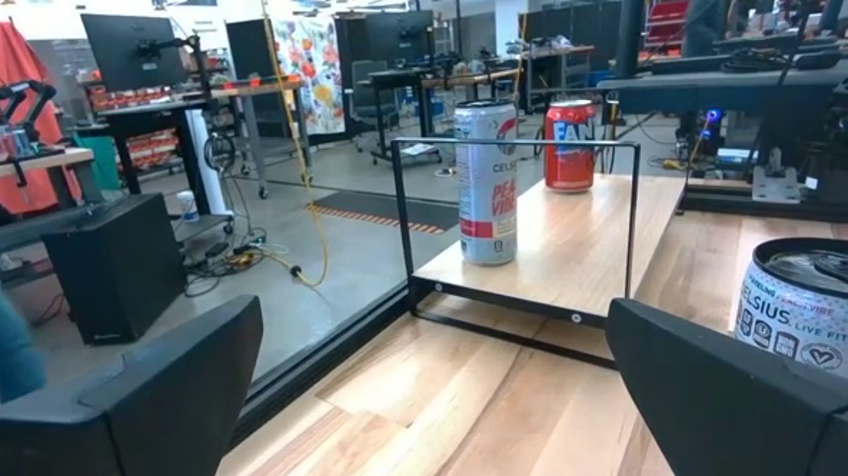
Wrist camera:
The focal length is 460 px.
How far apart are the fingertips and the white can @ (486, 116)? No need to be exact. Approximately 33 cm
